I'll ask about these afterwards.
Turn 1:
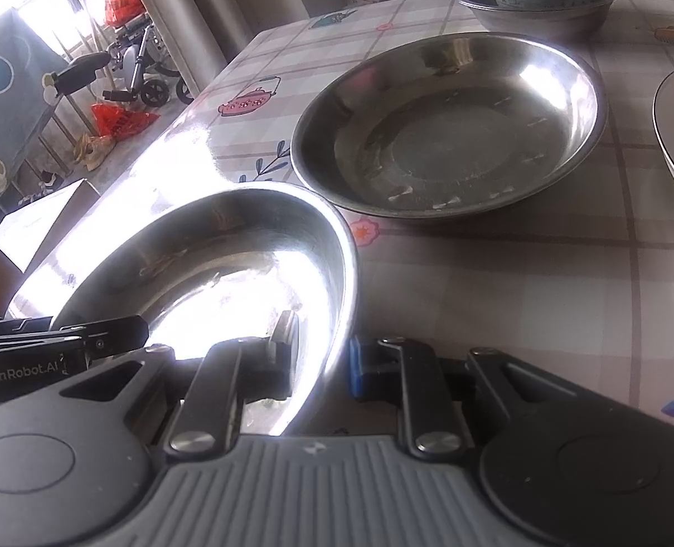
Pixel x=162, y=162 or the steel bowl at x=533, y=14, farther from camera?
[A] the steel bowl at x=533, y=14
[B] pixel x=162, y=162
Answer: B
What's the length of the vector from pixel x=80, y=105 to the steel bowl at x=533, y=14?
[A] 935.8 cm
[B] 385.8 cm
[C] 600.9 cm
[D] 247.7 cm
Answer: D
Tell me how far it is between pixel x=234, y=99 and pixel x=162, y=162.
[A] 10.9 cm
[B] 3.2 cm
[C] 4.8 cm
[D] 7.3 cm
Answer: A
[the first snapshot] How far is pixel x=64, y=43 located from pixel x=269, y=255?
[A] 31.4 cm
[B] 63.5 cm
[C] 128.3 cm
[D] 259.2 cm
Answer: D
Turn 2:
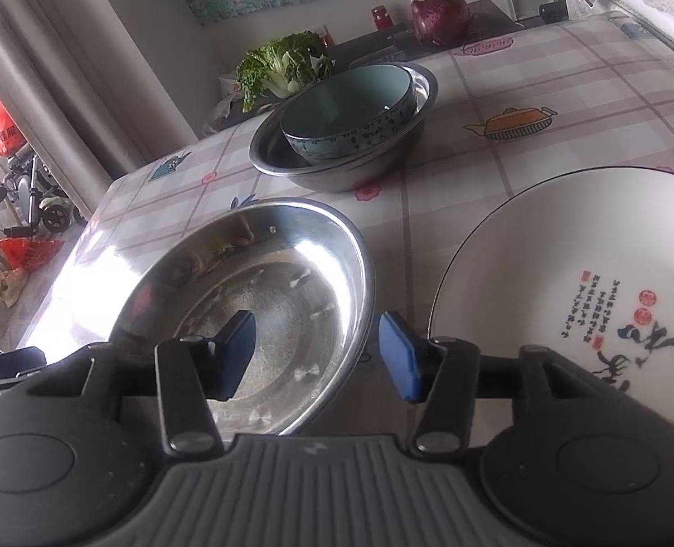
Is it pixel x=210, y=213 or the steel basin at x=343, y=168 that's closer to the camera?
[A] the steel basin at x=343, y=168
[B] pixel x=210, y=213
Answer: A
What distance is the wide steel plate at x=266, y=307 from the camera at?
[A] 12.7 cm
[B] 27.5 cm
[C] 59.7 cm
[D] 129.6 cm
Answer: B
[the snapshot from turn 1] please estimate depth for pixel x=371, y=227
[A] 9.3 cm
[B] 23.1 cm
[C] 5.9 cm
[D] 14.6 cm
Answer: B
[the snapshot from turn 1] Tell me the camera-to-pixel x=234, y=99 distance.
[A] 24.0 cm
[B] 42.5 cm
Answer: B
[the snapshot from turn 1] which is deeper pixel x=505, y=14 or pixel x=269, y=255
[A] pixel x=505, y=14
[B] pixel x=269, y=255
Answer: A
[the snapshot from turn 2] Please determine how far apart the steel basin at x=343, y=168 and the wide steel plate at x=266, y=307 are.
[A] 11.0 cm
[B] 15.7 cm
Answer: A
